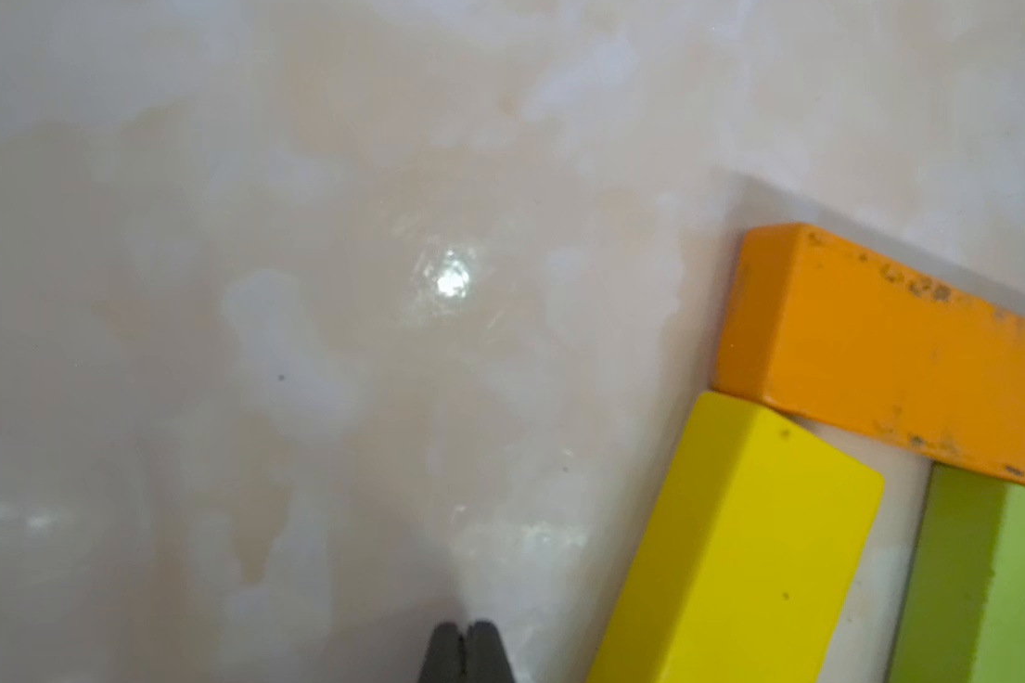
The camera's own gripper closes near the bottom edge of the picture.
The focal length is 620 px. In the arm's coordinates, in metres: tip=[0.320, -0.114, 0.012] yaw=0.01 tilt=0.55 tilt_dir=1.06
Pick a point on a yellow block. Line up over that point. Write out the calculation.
Yellow block: at (724, 625)
Going straight down, the gripper lands at: (462, 648)
Offset right in the image ≈ 0.037 m
Offset up in the image ≈ 0.006 m
Image right, in the arm's axes = (cos(yaw), sin(yaw)) = (cos(0.01), sin(0.01)) = (1.000, 0.010)
Image up, in the arm's axes = (-sin(yaw), cos(yaw)) = (-0.010, 1.000)
Move = offset right × image right + offset up × image up = 0.037 × (1.000, 0.010) + 0.006 × (-0.010, 1.000) = (0.037, 0.006) m
New position = tip + move = (0.320, -0.114) + (0.037, 0.006) = (0.357, -0.108) m
Length of the move = √(0.037² + 0.006²) = 0.037 m
Already lined up (within 0.02 m)? 0.037 ≥ 0.02, so no
